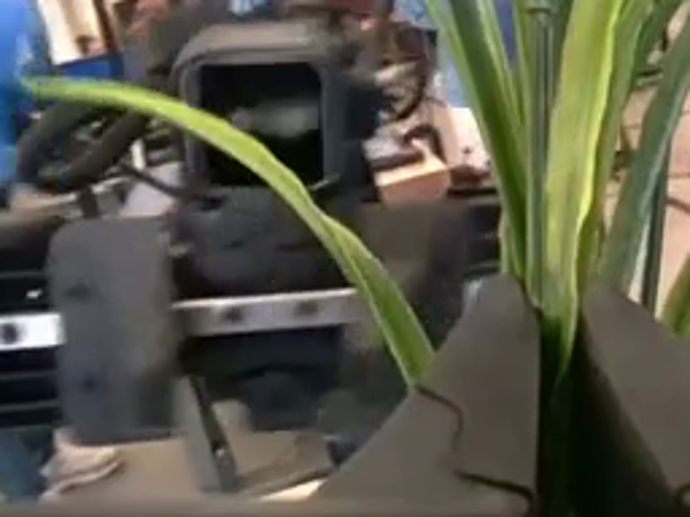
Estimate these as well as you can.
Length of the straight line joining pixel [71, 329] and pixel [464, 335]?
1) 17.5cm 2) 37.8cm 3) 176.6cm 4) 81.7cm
1)
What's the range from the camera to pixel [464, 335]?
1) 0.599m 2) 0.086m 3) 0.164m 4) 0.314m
2)
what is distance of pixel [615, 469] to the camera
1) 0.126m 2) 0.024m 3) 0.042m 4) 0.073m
4)
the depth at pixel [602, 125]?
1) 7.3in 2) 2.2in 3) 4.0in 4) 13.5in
3)
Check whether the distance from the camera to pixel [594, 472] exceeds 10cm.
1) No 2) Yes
1)
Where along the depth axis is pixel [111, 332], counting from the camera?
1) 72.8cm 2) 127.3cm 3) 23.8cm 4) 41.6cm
3)
